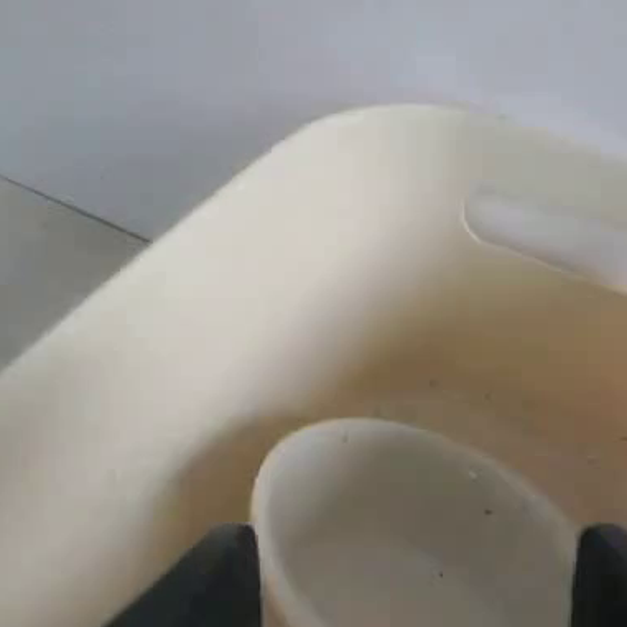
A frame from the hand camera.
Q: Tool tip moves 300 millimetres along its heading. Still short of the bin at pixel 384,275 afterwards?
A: No
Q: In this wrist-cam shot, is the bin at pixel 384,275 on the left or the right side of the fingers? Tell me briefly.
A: To center on the bin at pixel 384,275, the arm must translate left.
